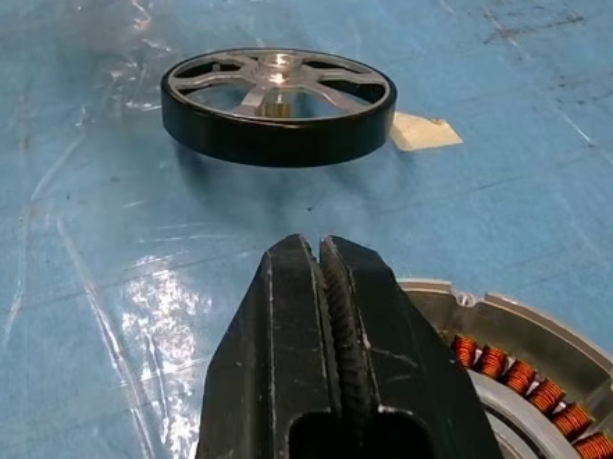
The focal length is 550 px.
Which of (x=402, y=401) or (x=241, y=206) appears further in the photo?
(x=241, y=206)

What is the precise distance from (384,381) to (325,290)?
0.021 metres

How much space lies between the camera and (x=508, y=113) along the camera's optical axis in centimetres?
22.1

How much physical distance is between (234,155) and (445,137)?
0.089 metres

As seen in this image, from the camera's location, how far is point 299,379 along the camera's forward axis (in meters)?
0.064

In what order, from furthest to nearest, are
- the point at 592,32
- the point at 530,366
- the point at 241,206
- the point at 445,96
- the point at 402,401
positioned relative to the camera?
the point at 592,32 > the point at 445,96 > the point at 241,206 > the point at 530,366 > the point at 402,401

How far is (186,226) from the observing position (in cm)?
18.0

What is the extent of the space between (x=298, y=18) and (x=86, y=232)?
154 mm

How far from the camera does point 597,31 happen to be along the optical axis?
0.855 feet

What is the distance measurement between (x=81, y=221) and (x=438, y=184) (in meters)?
0.124

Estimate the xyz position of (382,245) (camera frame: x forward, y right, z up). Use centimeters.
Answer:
(17.8, 2.4, -0.5)

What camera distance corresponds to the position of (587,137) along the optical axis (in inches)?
8.37

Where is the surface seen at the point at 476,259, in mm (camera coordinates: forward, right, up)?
(175, 52, -9)

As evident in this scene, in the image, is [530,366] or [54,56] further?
[54,56]

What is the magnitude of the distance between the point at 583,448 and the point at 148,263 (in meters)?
0.122

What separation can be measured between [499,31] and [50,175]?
20.9 centimetres

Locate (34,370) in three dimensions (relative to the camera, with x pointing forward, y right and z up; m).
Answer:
(0.147, -0.075, -0.039)

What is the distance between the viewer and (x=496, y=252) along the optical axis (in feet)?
0.581

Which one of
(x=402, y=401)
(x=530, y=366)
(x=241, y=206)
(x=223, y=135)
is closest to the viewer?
(x=402, y=401)

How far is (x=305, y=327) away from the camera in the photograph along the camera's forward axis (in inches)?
2.83

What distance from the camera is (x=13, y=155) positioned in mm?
199

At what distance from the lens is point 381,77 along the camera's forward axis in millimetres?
196

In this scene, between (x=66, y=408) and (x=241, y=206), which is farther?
(x=241, y=206)
